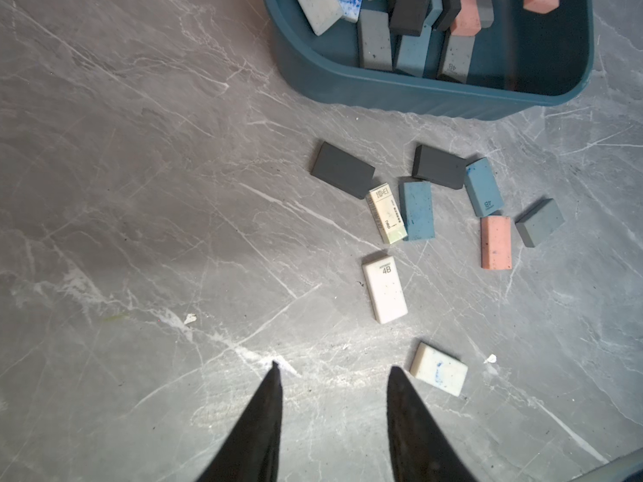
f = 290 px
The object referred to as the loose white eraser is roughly 0.047 metres long.
